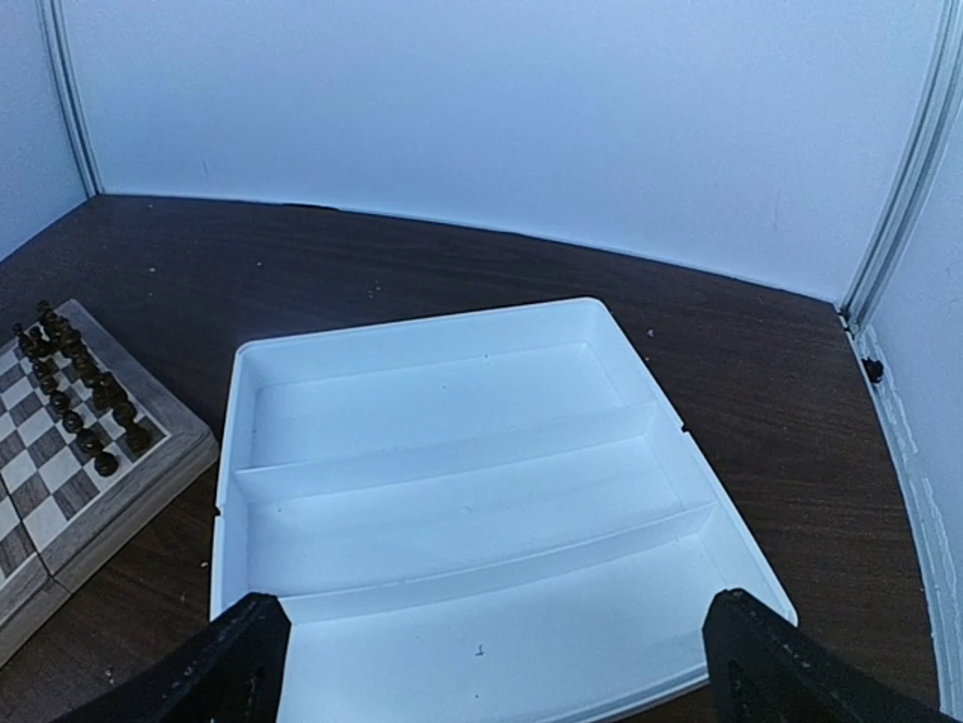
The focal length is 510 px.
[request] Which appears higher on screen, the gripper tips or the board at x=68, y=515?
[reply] The board at x=68, y=515
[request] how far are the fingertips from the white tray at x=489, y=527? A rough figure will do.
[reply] 19 cm
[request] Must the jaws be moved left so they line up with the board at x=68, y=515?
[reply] Yes
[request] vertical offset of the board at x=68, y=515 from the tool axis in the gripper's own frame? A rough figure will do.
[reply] Down by 9 cm
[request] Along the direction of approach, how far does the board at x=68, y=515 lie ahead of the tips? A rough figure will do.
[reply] 11 cm
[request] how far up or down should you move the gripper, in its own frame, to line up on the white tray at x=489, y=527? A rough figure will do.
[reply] Down by 11 cm
